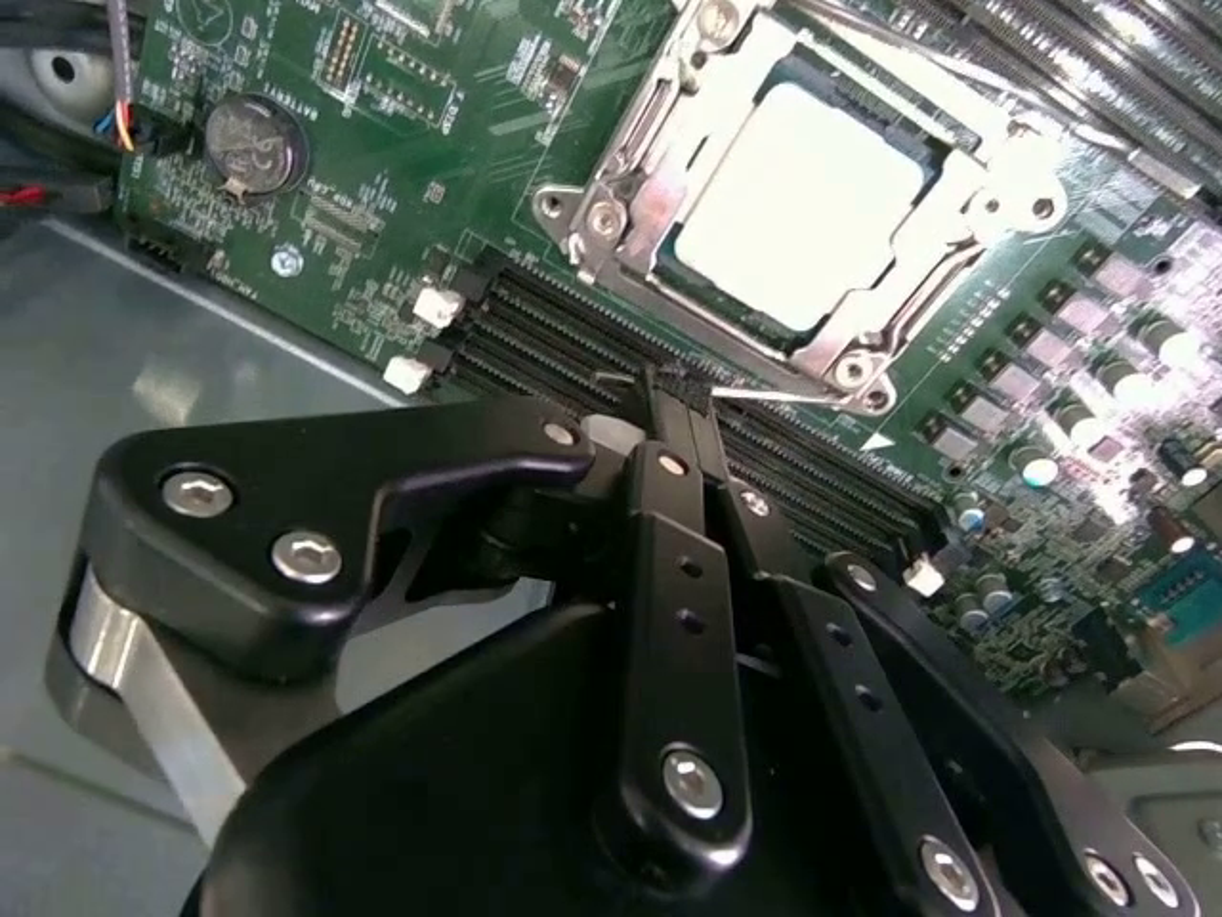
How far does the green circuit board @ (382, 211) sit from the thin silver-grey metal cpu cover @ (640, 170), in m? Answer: It's about 0.06 m.
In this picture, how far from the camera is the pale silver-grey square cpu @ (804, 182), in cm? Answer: 16 cm from the camera.
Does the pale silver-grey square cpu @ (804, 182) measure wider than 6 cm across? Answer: No
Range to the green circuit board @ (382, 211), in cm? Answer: Its depth is about 18 cm.
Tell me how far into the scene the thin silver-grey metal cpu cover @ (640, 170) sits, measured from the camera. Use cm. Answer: Roughly 17 cm from the viewpoint.
